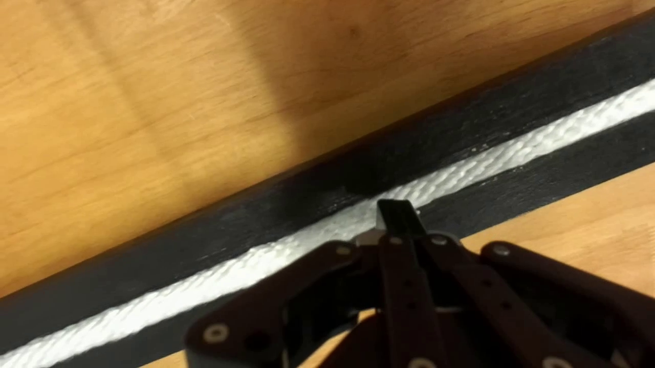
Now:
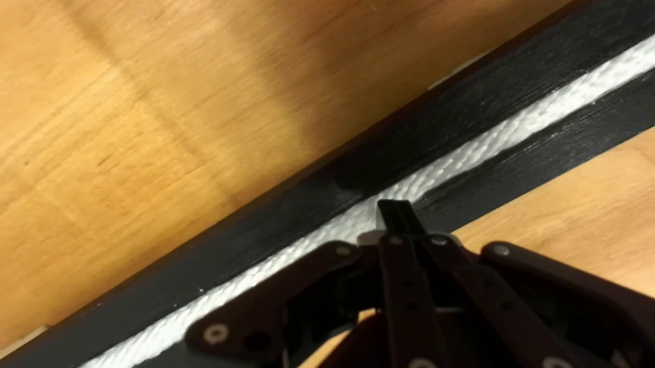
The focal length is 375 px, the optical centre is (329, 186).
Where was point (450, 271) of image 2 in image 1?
on the gripper
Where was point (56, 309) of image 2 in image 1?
out of view
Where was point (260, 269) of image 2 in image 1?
[41, 346]
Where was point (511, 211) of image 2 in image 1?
hidden
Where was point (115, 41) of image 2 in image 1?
out of view
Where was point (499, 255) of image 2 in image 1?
on the gripper
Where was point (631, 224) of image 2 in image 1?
hidden
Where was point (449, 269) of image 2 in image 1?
on the gripper
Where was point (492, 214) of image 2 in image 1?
hidden
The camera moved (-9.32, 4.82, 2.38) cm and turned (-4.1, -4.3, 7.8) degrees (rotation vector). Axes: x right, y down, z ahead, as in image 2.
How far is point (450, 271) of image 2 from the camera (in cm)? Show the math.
Match in image 1: it moves with the camera, so can't triangulate
Depth by eye ≈ 10.5 cm
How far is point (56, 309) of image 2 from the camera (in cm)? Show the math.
Match in image 1: out of view, so can't triangulate
Depth by eye ≈ 28.4 cm
